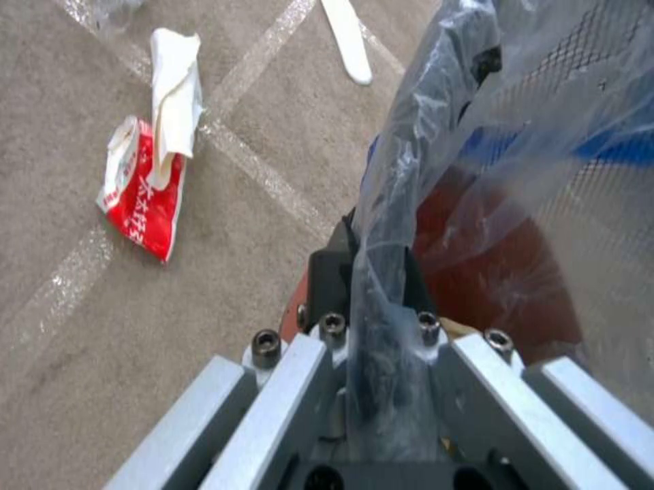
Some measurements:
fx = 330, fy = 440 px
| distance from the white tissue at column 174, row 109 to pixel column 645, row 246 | 19 in |
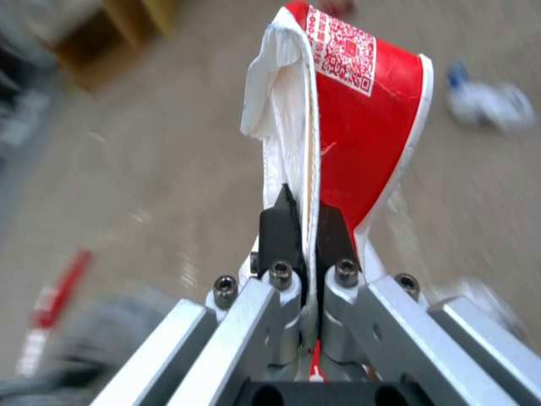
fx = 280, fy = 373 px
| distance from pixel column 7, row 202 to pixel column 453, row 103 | 73 in |
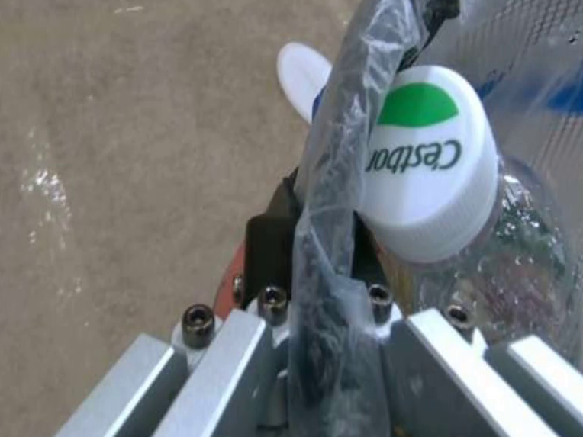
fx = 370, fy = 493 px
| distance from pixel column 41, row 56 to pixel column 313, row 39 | 17 in |
